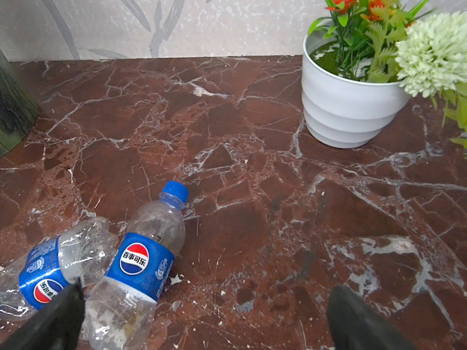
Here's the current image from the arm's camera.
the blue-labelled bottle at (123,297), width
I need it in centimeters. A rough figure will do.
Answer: Roughly 5cm.
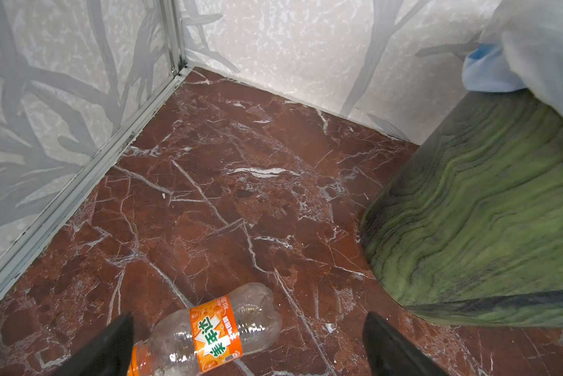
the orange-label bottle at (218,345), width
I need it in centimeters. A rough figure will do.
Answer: Roughly 4cm.
